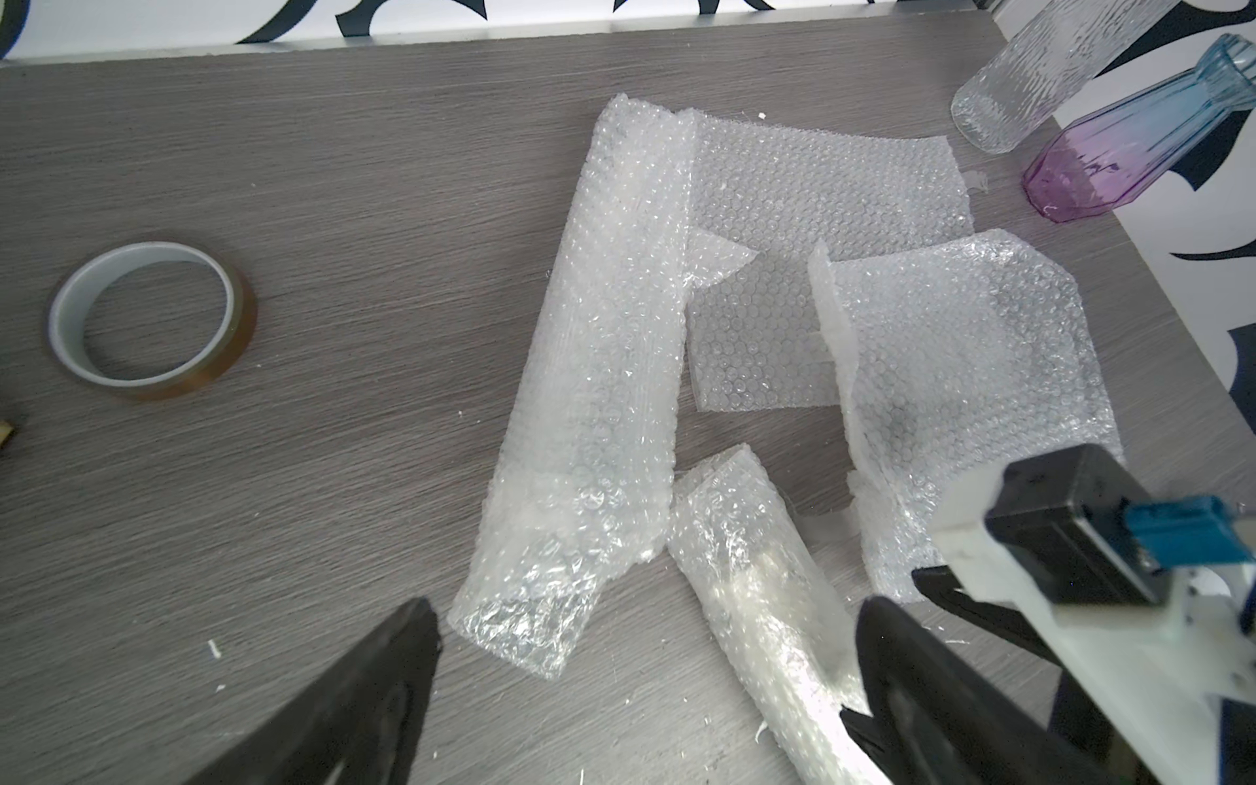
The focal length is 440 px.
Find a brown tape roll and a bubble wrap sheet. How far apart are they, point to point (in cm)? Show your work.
Brown tape roll: at (220, 350), depth ≈ 25.3 cm
Bubble wrap sheet: at (782, 625), depth ≈ 23.3 cm
Difference across the image ≈ 34.7 cm
Depth difference = 25.3 − 23.3 = 2.0 cm
Distance = √(difference across the image² + depth difference²) = √(34.7² + 2.0²) = 34.8 cm
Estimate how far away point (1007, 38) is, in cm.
56.3
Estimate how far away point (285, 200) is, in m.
0.300
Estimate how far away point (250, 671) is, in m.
0.224
